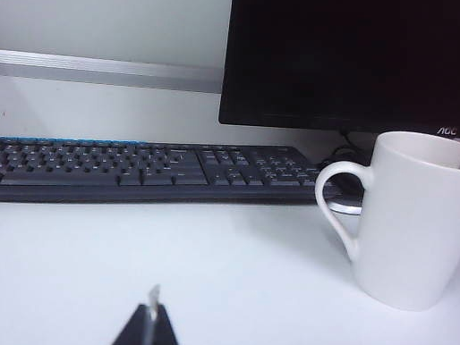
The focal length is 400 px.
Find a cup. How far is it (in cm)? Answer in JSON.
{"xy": [409, 246], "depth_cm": 29.5}
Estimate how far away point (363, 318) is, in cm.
30.2
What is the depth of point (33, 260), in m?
0.320
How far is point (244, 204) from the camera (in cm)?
44.6
